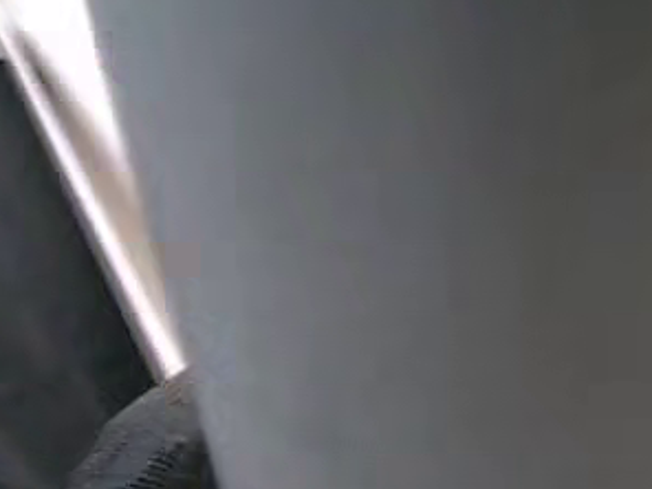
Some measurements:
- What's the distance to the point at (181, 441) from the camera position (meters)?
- 0.074 meters
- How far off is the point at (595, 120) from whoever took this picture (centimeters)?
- 3.9 centimeters
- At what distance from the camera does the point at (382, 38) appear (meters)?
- 0.040 meters
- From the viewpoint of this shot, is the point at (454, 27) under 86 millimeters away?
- yes
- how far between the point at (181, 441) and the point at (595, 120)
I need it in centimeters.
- 4.7 centimeters
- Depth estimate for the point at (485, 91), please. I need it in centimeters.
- 4.0 centimeters
